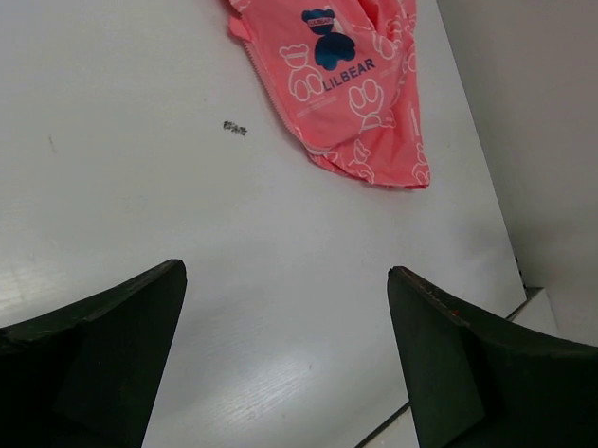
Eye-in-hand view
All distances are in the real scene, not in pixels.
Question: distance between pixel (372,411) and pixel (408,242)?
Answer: Around 236 mm

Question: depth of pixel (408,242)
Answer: Around 549 mm

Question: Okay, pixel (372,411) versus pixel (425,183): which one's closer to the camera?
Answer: Pixel (372,411)

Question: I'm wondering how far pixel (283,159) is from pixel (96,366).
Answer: Around 371 mm

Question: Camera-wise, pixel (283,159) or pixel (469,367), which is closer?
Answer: Pixel (469,367)

